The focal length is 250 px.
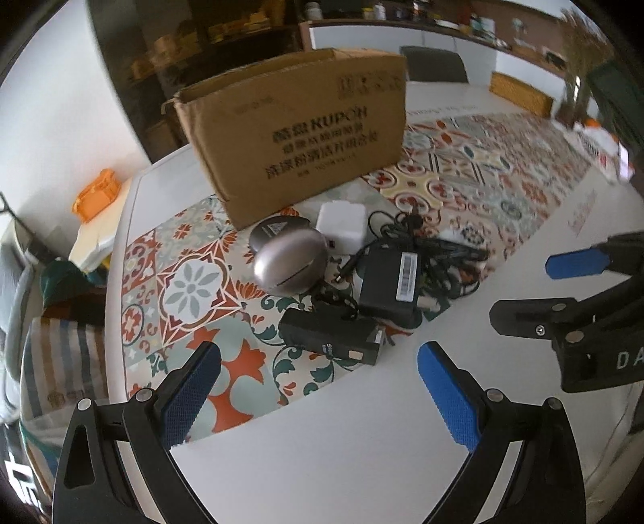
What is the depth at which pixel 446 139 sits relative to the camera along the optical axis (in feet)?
1.081

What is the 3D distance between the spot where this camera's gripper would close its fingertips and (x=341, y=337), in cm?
2.5

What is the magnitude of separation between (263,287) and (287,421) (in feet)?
0.326

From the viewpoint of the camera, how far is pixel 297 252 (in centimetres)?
17.8

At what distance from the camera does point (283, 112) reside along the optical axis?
0.579 ft

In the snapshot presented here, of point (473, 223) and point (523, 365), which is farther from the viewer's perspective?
point (473, 223)

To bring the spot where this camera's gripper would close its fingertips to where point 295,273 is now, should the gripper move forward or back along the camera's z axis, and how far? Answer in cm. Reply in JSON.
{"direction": "forward", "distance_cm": 4.8}

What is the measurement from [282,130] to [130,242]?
28.1 cm

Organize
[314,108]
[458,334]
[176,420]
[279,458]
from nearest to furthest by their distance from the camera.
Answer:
[176,420]
[279,458]
[458,334]
[314,108]

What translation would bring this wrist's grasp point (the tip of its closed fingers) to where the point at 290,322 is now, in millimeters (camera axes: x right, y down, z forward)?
(-19, -3, 31)

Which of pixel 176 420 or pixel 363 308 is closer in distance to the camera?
pixel 176 420

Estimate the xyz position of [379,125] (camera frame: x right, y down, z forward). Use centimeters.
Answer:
(6.6, -16.2, 23.1)

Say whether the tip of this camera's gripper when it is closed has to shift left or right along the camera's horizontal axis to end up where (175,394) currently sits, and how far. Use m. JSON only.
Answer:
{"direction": "left", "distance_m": 0.049}

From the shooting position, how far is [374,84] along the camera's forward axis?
18.5 cm

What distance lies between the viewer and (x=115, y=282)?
247 millimetres

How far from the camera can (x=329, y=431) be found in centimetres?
14.2

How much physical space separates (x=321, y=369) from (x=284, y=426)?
5.0 cm

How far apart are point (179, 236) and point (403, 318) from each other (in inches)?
10.61

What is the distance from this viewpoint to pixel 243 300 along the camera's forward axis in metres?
0.208

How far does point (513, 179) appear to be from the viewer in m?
0.262

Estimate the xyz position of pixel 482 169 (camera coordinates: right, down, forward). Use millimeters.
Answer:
(235, -150, 277)

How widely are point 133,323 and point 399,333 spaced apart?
10.31 inches

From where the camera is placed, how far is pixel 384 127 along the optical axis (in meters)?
0.234

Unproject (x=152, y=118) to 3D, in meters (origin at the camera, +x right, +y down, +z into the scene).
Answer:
(-0.743, -0.690, 0.748)

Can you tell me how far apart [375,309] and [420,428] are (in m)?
0.091

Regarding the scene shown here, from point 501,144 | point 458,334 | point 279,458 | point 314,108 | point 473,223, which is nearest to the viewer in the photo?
point 279,458
